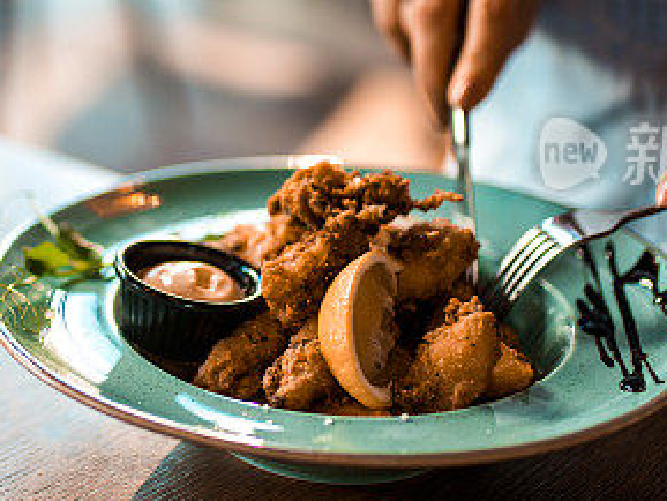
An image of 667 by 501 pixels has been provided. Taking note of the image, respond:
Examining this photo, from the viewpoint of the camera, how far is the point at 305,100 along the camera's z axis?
370 centimetres

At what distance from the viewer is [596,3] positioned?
3.67 ft

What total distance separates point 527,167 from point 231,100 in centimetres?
251

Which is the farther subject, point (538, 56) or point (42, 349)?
point (538, 56)

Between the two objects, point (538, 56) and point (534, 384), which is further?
point (538, 56)

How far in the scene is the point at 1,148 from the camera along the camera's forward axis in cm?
102

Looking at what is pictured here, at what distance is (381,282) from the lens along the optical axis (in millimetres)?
646

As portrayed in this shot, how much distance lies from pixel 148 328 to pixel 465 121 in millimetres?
265

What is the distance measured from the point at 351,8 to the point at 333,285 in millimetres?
3972

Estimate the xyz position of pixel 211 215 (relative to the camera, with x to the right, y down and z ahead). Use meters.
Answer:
(-0.07, -0.02, 0.83)

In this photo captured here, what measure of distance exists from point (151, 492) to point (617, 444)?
9.0 inches

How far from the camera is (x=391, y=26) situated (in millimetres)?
963

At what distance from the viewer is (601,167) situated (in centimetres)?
116

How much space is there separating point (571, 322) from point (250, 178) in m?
0.24

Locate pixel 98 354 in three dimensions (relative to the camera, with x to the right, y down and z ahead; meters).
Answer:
(-0.10, 0.05, 0.63)

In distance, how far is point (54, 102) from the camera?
3531 mm

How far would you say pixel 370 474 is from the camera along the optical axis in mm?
642

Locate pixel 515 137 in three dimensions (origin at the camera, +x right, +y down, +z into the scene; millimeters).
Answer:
(149, -94, 1214)

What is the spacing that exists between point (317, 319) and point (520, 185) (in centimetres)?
59

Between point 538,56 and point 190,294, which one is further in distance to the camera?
point 538,56

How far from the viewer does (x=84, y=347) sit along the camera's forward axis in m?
0.63
